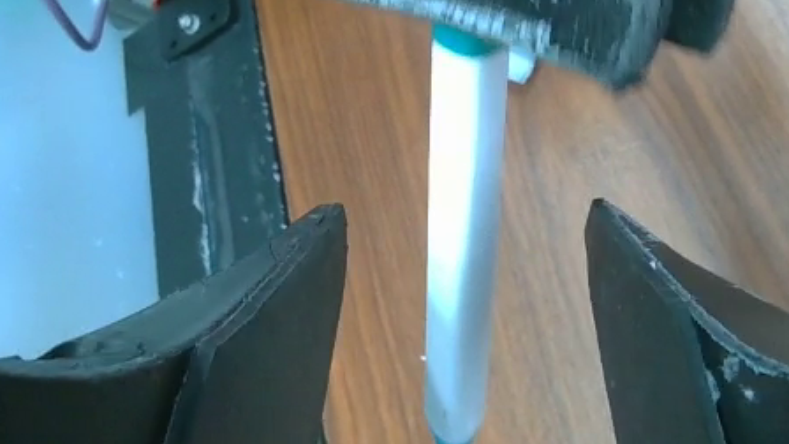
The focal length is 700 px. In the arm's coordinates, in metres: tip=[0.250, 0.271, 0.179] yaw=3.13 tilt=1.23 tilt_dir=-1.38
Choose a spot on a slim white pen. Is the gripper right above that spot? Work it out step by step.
Slim white pen: pixel (469, 66)
Where the gripper would land: (668, 277)
Error right in the image ≈ 0.026 m, ignoring height (the point only appears left of the landing spot because of the viewpoint)
Error up in the image ≈ 0.014 m
Image right, in the arm's axes = (cos(yaw), sin(yaw)) = (cos(3.13), sin(3.13)) = (-1.000, 0.012)
Image up, in the arm's axes = (-sin(yaw), cos(yaw)) = (-0.012, -1.000)
Move = error right * image right + error up * image up = 0.026 * (-1.000, 0.012) + 0.014 * (-0.012, -1.000) = (-0.026, -0.014) m
Target = tip + move = (0.250, 0.271) + (-0.026, -0.014) = (0.224, 0.257) m
Length of the move = sqrt((-0.026)^2 + (-0.014)^2) = 0.030 m
Lined up (within 0.02 m)? 0.030 >= 0.02, so no
